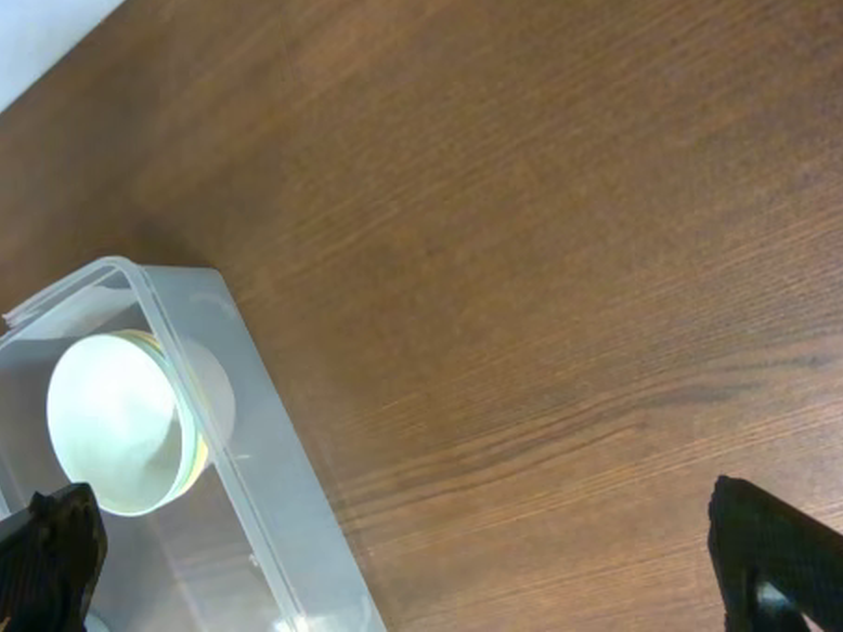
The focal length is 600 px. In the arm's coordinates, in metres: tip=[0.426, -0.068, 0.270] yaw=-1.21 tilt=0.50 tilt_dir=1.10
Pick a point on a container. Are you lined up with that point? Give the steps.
Container: at (234, 560)
Where the gripper would land: (556, 323)
Gap right in the picture ≈ -0.233 m
Gap up in the picture ≈ -0.191 m
Picture right, in the arm's axes = (cos(yaw), sin(yaw)) = (cos(-1.21), sin(-1.21)) = (0.353, -0.936)
Picture up, in the arm's axes = (-sin(yaw), cos(yaw)) = (0.936, 0.353)
Move = gap right × picture right + gap up × picture up = -0.233 × (0.353, -0.936) + (-0.191) × (0.936, 0.353) = (-0.261, 0.151) m
New position = tip + move = (0.426, -0.068) + (-0.261, 0.151) = (0.165, 0.083) m
Distance to move = √((-0.261)² + 0.151²) = 0.302 m
Lined up (within 0.02 m)? 0.302 ≥ 0.02, so no
